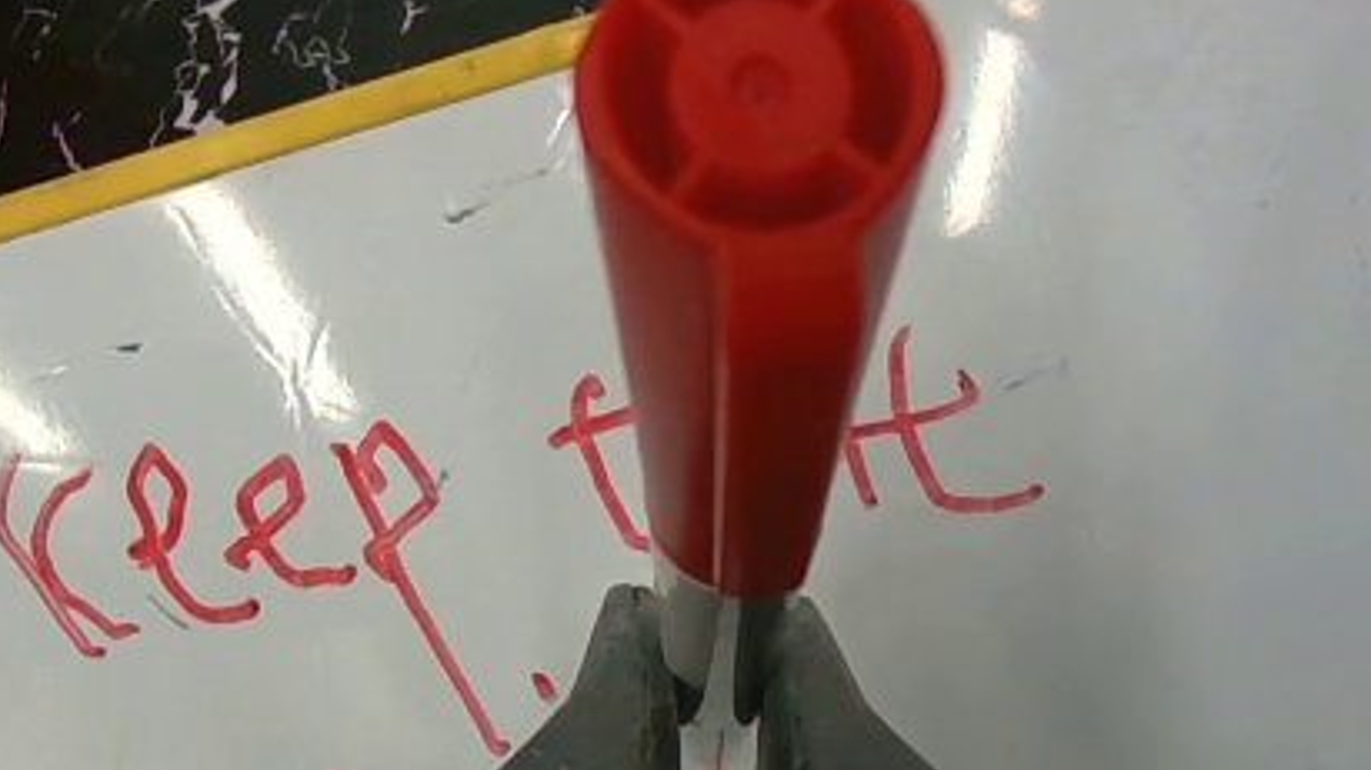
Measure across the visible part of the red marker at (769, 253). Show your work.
Actual size ≈ 1.4 cm
Opposite edges: (591, 203), (889, 288)
Apparent size = sqrt((889 - 591)^2 + (288 - 203)^2) = 310 px
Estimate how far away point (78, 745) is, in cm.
20.3
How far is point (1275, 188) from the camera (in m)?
0.18
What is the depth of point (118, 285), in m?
0.18
